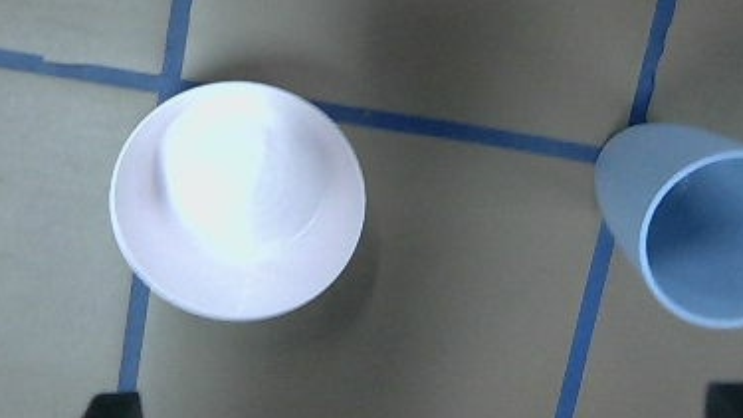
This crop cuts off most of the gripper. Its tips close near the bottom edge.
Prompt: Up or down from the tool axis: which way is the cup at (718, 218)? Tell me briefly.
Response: The gripper should go down.

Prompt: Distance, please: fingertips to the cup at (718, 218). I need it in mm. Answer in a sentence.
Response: Measured at the fingertips, my distance to the cup at (718, 218) is 333 millimeters.

